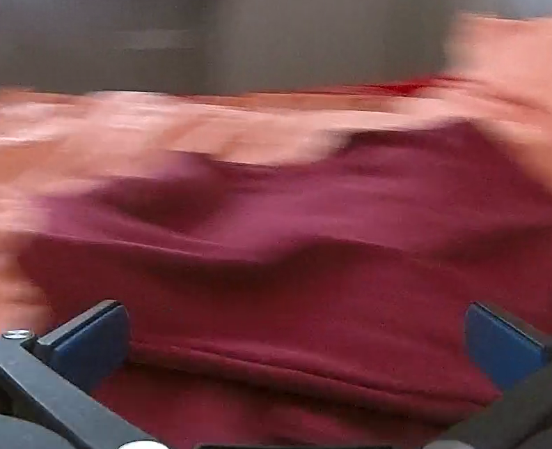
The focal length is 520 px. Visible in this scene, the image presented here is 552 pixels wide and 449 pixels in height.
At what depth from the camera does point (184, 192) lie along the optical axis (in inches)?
15.73

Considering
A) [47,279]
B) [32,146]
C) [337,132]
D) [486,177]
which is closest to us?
[47,279]

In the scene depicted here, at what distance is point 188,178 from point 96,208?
8.5 centimetres

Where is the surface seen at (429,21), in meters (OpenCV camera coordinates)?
(0.622, -0.818, 1.946)

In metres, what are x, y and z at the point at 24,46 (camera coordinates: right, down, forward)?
(-1.097, -0.741, 1.966)

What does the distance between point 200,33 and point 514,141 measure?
1957mm

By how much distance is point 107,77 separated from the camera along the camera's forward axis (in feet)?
7.084

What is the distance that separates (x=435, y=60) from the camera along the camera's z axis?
2030mm

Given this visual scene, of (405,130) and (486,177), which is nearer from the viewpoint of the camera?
(486,177)

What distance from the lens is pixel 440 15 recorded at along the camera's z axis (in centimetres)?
195.1

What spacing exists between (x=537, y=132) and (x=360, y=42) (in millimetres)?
1518

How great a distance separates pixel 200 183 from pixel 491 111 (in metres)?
0.447

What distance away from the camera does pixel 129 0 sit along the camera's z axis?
80.06 inches

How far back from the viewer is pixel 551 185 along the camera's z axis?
44.1 cm

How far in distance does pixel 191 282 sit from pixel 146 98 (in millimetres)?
494

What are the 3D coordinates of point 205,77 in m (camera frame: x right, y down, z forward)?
(-0.312, -0.641, 2.213)

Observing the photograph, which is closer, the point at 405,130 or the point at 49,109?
the point at 405,130

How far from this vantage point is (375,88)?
59.18 inches

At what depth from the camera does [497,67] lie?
78.5 cm

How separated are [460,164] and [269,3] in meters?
1.471

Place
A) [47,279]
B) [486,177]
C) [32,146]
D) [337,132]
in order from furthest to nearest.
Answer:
[337,132] → [32,146] → [486,177] → [47,279]

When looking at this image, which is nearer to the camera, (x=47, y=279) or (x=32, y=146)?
(x=47, y=279)

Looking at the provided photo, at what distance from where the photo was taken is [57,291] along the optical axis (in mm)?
288
